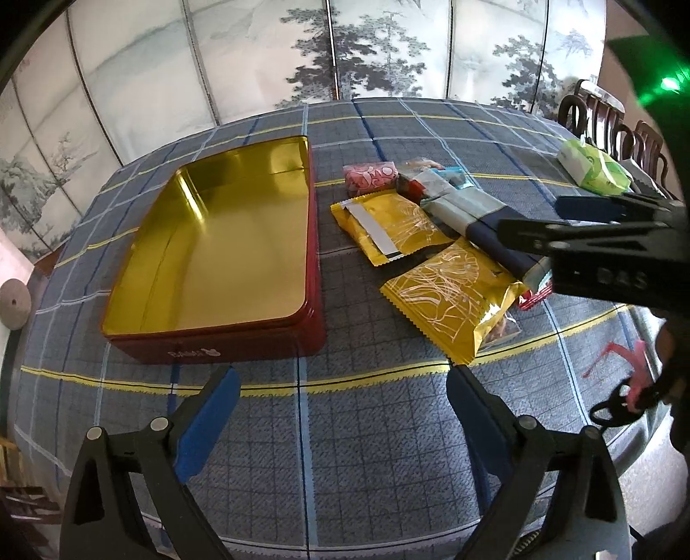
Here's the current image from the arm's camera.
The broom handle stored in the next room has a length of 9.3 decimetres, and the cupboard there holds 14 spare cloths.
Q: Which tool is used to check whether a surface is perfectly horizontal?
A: A spirit level
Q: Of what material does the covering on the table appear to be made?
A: The covering appears to be made of woven fabric.
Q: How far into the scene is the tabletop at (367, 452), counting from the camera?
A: 5.3 in
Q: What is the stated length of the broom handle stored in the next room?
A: 9.3 decimetres
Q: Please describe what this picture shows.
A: The picture shows an open, empty red tin with a golden interior beside a pile of assorted packets on a blue-grey checked tablecloth, with black gripper parts in the foreground and a screen painted with trees behind.
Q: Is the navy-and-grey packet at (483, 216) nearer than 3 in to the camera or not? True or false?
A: False
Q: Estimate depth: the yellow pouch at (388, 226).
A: 8.1 in
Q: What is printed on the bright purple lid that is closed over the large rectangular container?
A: The large rectangular container has no lid on it; it is open.
